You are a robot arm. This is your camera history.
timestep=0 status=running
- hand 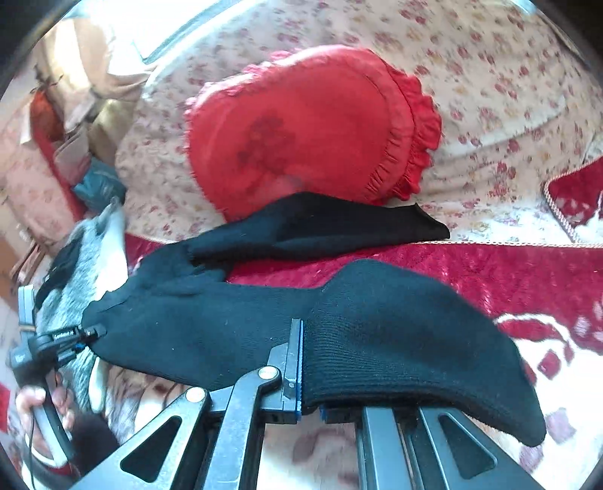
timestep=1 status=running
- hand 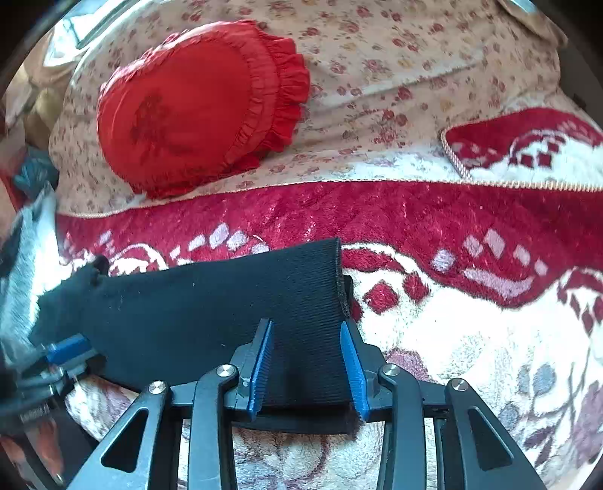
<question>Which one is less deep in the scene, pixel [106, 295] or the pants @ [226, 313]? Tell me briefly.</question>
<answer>The pants @ [226, 313] sits closer.</answer>
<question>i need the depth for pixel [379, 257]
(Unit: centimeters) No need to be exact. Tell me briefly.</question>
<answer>That's 17 cm.</answer>
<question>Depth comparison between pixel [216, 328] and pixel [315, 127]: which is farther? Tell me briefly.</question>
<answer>Pixel [315, 127] is the farther one.</answer>
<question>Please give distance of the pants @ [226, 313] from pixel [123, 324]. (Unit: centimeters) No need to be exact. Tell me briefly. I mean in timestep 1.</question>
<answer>~13 cm</answer>
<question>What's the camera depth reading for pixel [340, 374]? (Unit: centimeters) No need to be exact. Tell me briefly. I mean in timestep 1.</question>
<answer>12 cm, roughly.</answer>
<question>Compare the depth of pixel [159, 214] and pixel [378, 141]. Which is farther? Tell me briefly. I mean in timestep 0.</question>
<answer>The farther one is pixel [159, 214].</answer>
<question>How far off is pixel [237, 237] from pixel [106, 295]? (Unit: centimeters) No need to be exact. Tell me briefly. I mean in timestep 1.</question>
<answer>I get 19 cm.</answer>
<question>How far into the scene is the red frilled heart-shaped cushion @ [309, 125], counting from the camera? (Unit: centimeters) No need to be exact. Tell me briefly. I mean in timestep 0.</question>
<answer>26 cm, roughly.</answer>
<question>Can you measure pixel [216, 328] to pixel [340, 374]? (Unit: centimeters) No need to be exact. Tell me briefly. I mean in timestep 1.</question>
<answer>About 9 cm apart.</answer>
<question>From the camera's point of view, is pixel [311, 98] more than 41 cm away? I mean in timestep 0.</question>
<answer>No</answer>
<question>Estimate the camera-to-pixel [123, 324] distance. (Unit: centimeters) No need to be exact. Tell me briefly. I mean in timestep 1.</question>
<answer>About 18 cm from the camera.</answer>
